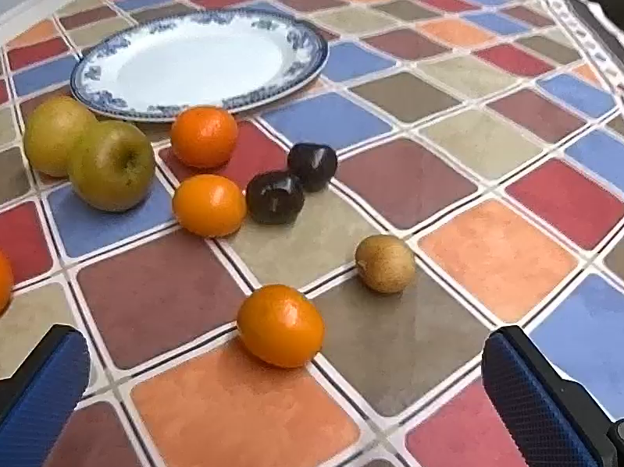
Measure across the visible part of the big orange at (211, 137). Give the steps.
True span ~ 3.9 cm
Edges: (170, 137), (237, 137)
Span in pixels = 237 - 170 = 67 px
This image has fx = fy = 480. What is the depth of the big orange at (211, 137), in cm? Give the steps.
Distance from the camera = focal length * true span / span in pixels = 480 * 3.9 / 67 = 27.9 cm
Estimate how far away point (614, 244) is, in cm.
23.0
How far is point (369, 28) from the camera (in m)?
0.465
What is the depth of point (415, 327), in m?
0.198
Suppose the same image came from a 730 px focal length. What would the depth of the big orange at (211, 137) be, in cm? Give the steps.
Distance from the camera = focal length * true span / span in pixels = 730 * 3.9 / 67 = 42.5 cm
